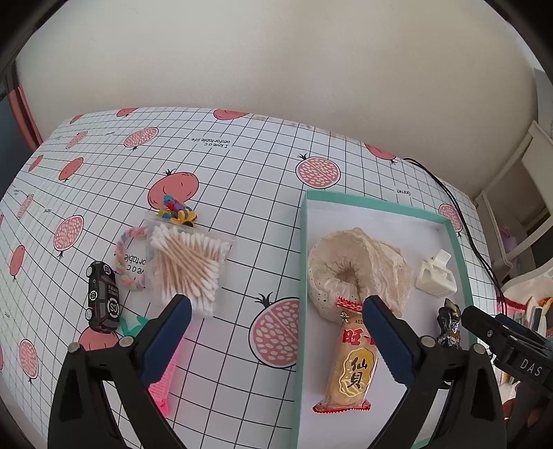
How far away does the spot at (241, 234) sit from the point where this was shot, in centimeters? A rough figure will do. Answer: I'd estimate 24 centimeters.
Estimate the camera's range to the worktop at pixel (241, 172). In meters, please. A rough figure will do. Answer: That's 0.30 meters.
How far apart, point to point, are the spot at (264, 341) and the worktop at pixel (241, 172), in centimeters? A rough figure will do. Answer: About 23 centimeters apart.
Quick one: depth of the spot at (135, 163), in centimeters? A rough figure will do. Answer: It's roughly 27 centimeters from the lens.
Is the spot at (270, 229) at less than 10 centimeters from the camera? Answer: no
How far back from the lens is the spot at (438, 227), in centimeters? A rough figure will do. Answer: Depth: 28 centimeters.
